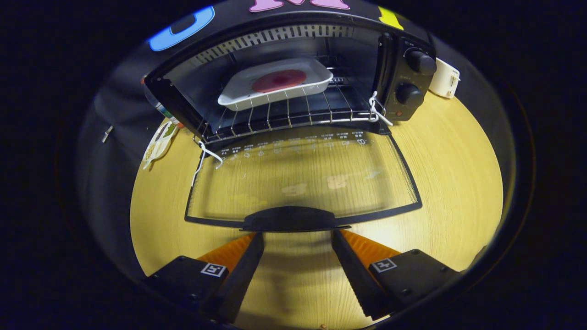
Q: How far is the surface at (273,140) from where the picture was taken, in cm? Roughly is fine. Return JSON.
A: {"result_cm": 23}
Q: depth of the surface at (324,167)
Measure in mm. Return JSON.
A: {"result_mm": 193}
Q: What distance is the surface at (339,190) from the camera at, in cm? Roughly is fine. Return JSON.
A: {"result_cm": 17}
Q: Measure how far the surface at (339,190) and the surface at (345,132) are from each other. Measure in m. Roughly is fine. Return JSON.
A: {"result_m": 0.11}
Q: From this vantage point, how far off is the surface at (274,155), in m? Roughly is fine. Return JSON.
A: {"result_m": 0.21}
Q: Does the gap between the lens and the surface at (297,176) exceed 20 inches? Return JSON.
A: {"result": false}
